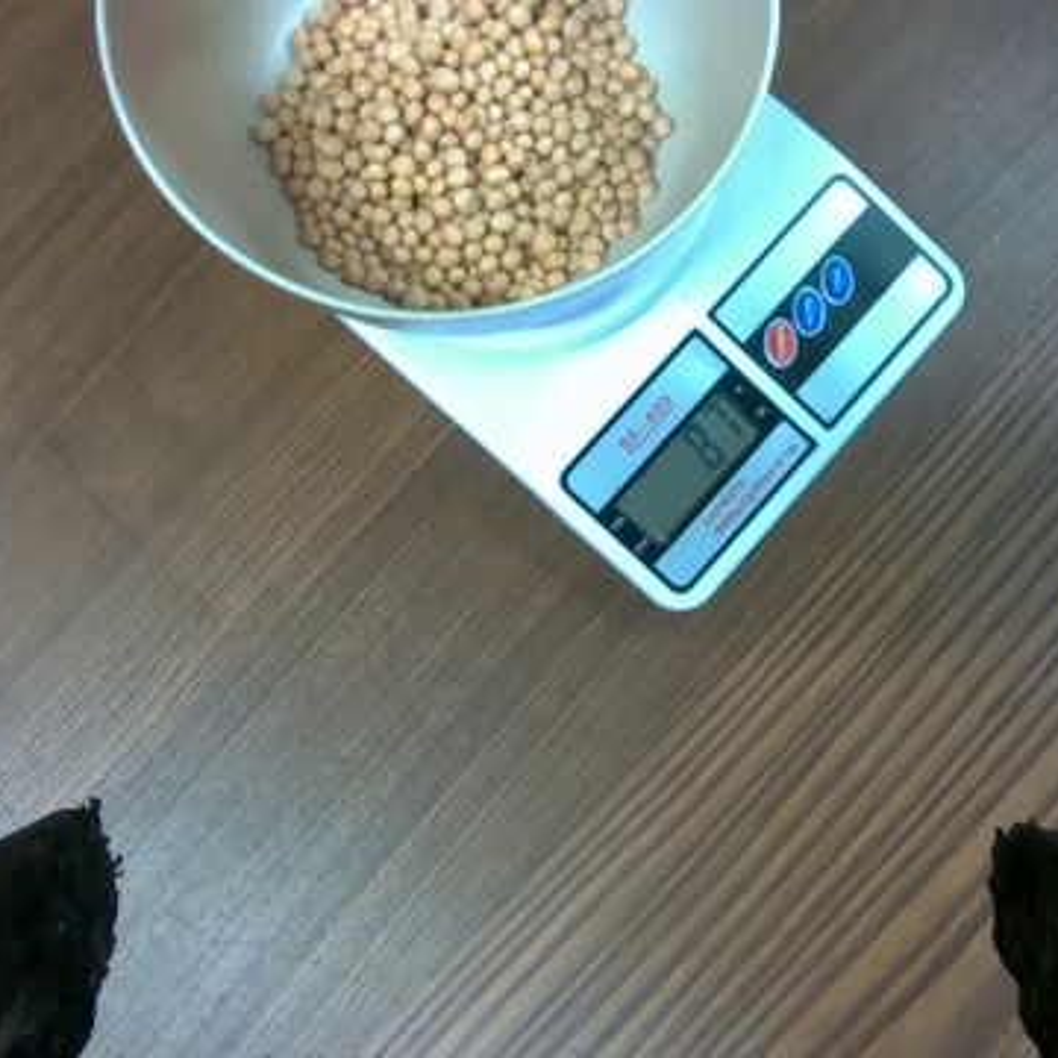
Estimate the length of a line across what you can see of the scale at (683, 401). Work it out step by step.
True span ≈ 15.1 cm
Edge pixels: (516, 474), (822, 137)
Span in the image = √((822 - 516)² + (474 - 137)²) = 455 px
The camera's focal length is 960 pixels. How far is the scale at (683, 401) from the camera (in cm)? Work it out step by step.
Depth = focal length · true span / span in the image = 960 · 15.1 / 455 = 31.9 cm
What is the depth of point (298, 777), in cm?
31.2
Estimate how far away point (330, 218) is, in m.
0.282
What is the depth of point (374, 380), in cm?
32.6
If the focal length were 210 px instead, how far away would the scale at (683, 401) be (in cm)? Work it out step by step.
Depth = focal length · true span / span in the image = 210 · 15.1 / 455 = 7.0 cm
